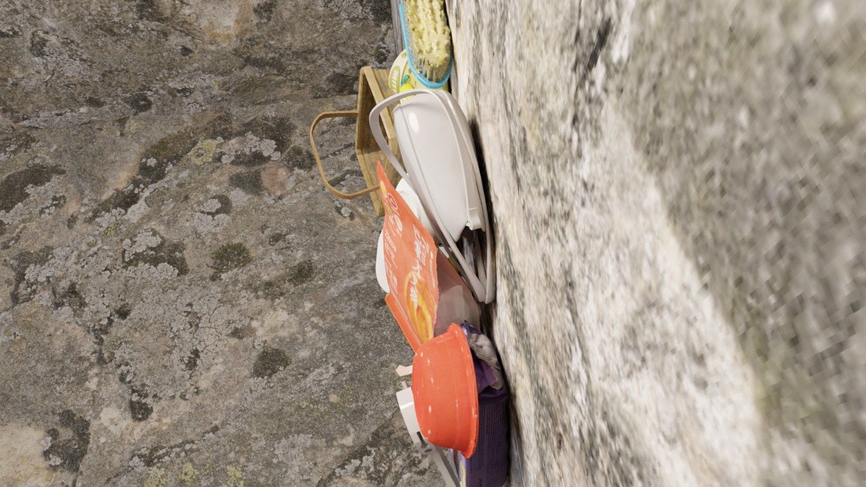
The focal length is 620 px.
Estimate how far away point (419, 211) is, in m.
0.787
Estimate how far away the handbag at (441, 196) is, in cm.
65.1
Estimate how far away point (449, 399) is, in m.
0.588
